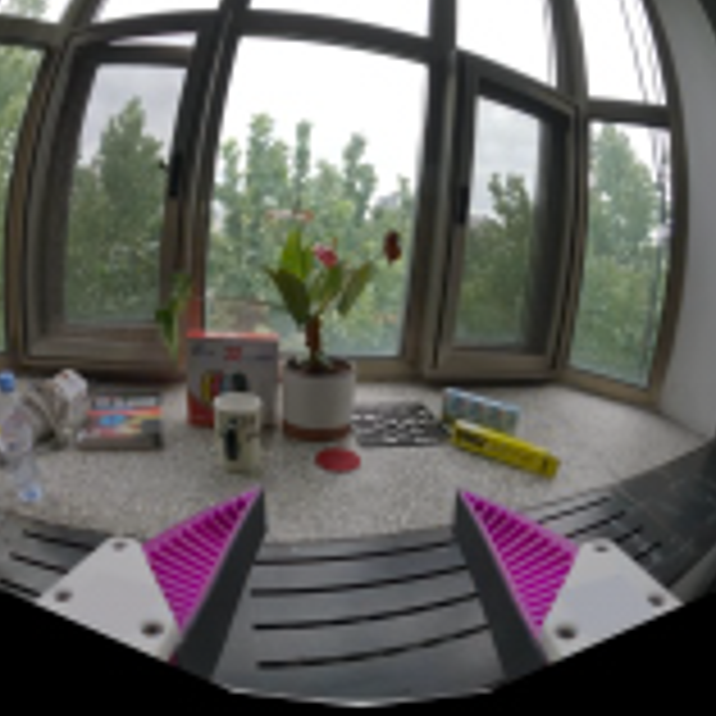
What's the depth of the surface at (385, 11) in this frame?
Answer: About 96.8 cm
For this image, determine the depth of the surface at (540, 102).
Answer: About 109.4 cm
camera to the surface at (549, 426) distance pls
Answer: About 103.4 cm
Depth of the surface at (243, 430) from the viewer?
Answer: About 68.0 cm
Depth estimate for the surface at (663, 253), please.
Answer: About 108.6 cm
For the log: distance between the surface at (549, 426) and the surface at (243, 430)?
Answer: About 82.8 cm
